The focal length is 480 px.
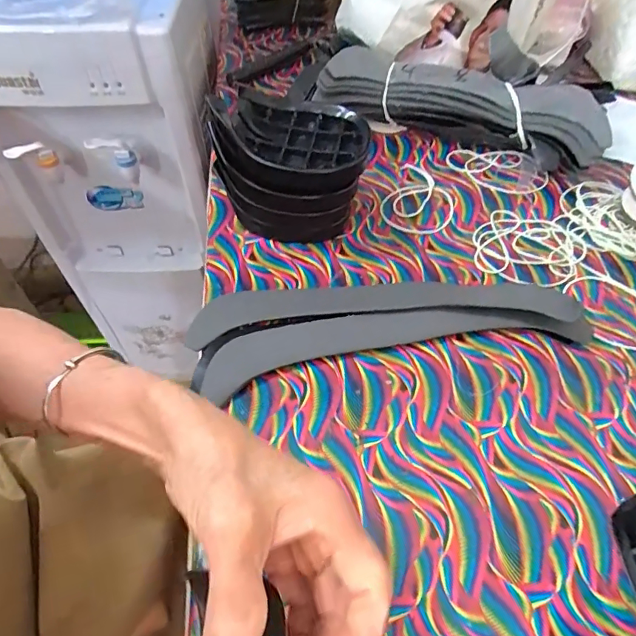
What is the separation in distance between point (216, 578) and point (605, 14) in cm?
79.2

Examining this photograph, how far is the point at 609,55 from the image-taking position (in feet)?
2.064

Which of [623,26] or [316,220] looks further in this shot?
[623,26]

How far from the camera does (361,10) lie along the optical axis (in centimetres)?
56.7

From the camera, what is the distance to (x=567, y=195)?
49.3 cm

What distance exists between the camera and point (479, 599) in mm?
271

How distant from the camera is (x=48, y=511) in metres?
0.380

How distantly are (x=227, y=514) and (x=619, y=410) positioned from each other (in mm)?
295

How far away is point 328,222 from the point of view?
0.437 metres

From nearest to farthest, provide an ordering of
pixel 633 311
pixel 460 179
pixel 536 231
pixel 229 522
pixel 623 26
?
pixel 229 522 → pixel 633 311 → pixel 536 231 → pixel 460 179 → pixel 623 26

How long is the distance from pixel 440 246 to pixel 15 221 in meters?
1.079

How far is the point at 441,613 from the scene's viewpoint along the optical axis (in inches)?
10.54

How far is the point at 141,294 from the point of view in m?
0.863

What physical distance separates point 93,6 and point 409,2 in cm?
34.1

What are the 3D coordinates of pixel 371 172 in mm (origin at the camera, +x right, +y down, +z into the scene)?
(57, -155, 511)

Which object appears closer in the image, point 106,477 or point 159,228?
point 106,477

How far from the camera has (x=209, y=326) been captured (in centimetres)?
38.2

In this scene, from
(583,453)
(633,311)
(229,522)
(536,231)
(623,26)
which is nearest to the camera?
(229,522)

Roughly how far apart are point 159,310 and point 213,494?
29.13 inches

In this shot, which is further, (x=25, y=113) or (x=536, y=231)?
(x=25, y=113)

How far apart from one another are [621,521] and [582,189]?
1.250 feet

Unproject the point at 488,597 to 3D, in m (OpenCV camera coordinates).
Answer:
(0.097, 0.159, 0.272)

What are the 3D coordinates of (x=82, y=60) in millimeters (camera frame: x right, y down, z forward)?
(-269, -294, 545)
